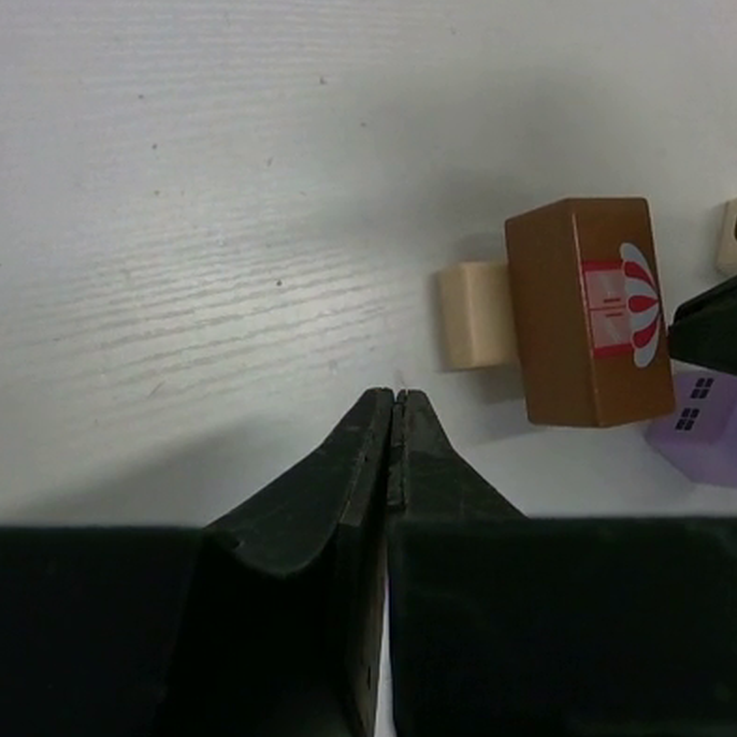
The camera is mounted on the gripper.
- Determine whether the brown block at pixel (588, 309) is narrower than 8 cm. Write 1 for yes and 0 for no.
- 1
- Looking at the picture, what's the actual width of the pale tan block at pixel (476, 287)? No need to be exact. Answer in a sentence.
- From the image, the width of the pale tan block at pixel (476, 287) is estimated at 2 cm.
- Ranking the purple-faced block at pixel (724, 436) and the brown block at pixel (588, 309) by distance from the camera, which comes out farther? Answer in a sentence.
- Looking at the purple-faced block at pixel (724, 436) and the brown block at pixel (588, 309), the one further back is the purple-faced block.
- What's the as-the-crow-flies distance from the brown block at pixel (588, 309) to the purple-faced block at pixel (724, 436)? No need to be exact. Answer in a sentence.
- The distance of the brown block at pixel (588, 309) from the purple-faced block at pixel (724, 436) is about 8 cm.
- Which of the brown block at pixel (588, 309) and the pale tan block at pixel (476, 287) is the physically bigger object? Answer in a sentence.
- The larger object between the brown block at pixel (588, 309) and the pale tan block at pixel (476, 287) turns out to be the brown block.
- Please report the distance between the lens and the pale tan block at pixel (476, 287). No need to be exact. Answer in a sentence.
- The distance between the lens and the pale tan block at pixel (476, 287) is 20 cm.
